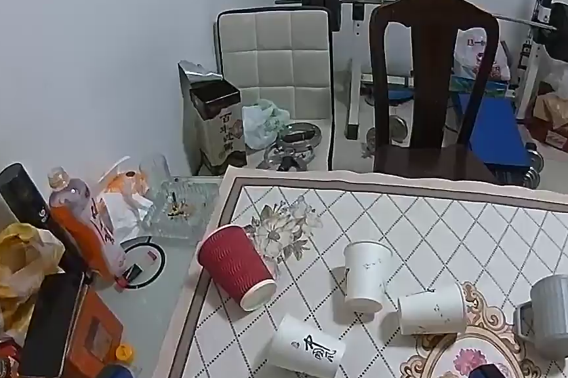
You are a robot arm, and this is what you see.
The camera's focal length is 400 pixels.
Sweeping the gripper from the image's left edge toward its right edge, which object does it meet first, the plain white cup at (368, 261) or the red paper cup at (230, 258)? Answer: the red paper cup
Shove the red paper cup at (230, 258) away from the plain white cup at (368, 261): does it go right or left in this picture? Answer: left
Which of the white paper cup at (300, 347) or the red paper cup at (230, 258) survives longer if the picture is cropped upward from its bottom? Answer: the red paper cup
